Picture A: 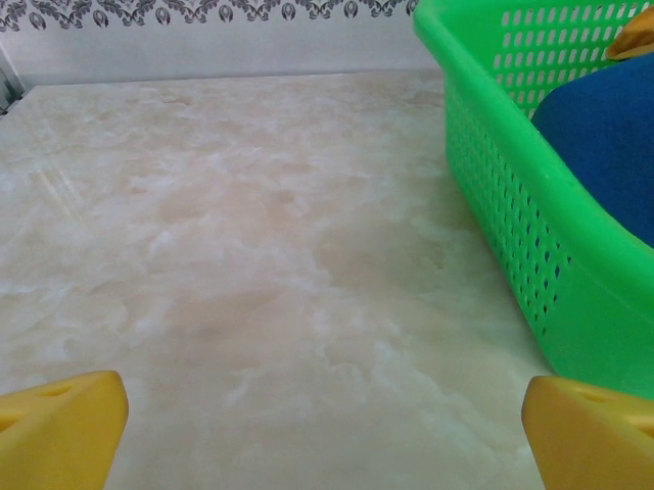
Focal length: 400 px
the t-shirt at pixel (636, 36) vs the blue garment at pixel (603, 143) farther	the t-shirt
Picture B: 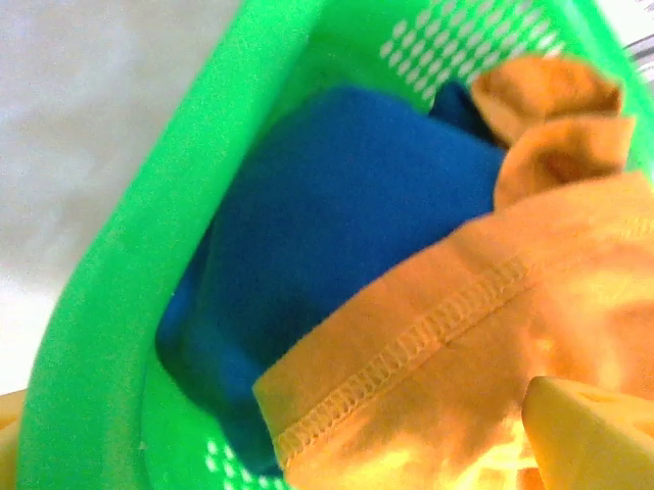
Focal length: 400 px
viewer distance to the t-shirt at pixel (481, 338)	0.107 m
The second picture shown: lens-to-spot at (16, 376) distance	0.138 m
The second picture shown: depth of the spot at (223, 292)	0.128 m
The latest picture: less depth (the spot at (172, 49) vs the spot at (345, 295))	the spot at (345, 295)
